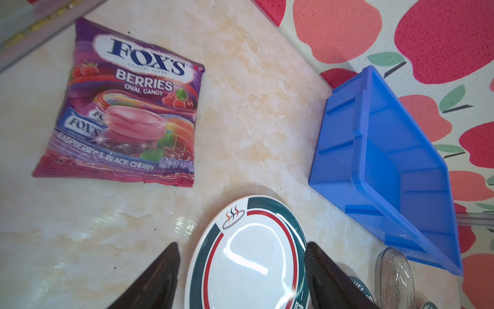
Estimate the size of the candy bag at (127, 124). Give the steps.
True size ≈ 14.8 cm
Opposite edges: (112, 180), (150, 44)
Size in pixels = √((150 - 112)² + (180 - 44)²) = 141 px
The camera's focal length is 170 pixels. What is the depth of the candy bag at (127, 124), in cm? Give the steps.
Depth = focal length × true size / size in pixels = 170 × 14.8 / 141 = 17.8 cm
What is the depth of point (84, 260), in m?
0.15
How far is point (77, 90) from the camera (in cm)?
15.3
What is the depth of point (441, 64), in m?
0.35
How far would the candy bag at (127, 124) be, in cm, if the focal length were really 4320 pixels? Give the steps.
Depth = focal length × true size / size in pixels = 4320 × 14.8 / 141 = 453.4 cm
